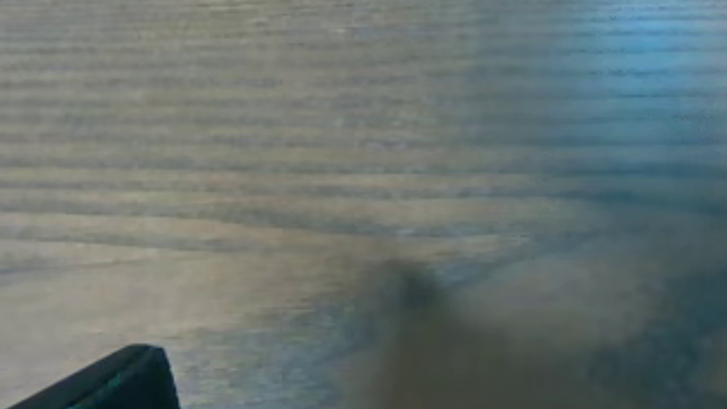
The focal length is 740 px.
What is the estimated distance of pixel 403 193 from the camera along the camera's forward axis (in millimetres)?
193

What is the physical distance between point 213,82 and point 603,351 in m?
0.13

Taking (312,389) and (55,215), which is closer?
(312,389)

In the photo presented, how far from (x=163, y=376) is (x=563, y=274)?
10.2 centimetres

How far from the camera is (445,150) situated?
194 millimetres

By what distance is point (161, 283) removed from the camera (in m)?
0.20

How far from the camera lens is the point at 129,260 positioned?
0.669 ft

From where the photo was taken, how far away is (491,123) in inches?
7.64

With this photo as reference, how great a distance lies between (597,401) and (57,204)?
14.9 centimetres

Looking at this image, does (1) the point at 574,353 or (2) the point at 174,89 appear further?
(2) the point at 174,89

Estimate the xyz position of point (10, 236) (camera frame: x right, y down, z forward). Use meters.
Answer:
(-0.091, 0.007, 0.215)

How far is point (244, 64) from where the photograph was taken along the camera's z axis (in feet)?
0.72

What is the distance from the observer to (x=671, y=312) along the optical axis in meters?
0.17

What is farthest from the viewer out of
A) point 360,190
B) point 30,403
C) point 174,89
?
point 174,89

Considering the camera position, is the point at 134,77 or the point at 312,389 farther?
the point at 134,77

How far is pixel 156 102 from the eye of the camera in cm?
22.0

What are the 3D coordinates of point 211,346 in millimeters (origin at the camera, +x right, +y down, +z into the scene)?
(-35, 34, 191)

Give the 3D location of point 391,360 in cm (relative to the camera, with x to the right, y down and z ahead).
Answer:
(0.8, 3.6, 17.9)

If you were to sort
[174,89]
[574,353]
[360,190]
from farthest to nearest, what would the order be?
[174,89] > [360,190] > [574,353]

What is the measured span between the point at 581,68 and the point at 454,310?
0.243ft

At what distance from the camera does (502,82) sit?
198 mm

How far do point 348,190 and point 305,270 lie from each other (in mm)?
23

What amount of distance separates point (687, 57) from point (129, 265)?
15.7cm
